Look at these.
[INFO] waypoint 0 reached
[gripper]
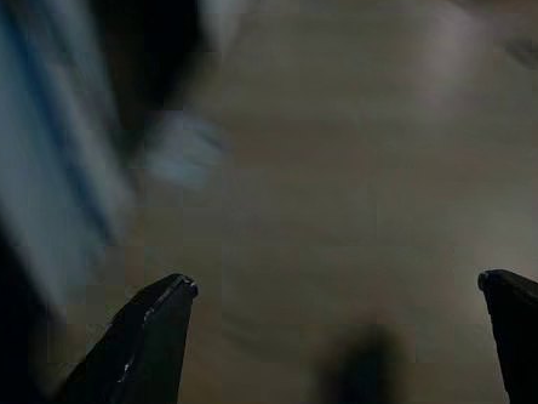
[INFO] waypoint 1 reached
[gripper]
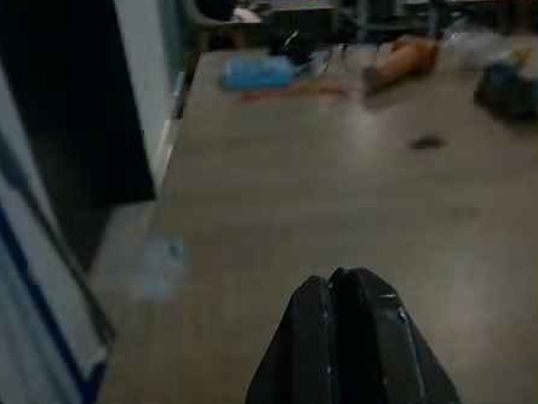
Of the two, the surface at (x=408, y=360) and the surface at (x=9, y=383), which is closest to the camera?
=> surface at (x=408, y=360)
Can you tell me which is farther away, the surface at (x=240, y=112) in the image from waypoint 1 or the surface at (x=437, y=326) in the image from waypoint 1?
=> surface at (x=240, y=112) in the image from waypoint 1
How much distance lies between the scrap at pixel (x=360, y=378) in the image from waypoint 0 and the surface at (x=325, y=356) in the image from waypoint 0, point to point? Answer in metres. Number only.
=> 0.013
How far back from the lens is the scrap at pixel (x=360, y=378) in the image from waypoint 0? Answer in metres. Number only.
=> 0.141
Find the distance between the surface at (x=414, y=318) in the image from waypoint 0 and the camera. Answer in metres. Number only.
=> 0.156
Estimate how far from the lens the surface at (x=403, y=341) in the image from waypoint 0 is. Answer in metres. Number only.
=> 0.149
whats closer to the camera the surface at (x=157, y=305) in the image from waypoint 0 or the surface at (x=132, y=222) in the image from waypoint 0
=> surface at (x=157, y=305) in the image from waypoint 0
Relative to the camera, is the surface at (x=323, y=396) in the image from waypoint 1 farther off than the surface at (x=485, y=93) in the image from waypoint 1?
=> no
